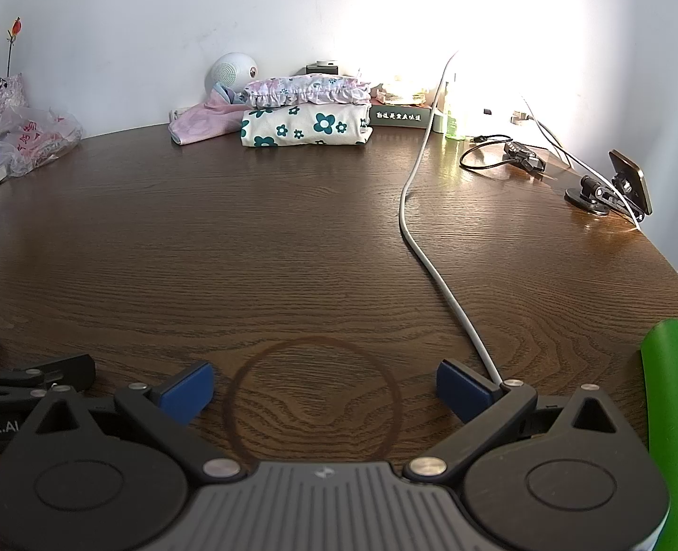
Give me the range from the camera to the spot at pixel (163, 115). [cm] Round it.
Maybe 63 cm.

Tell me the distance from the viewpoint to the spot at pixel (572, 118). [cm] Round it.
It's about 56 cm away.

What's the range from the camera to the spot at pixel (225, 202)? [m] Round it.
Its depth is about 0.30 m.

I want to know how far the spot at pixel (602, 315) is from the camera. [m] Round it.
It's 0.19 m away.

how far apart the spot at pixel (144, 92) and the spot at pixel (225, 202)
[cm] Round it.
That's roughly 54 cm.

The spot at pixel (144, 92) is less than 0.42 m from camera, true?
nope

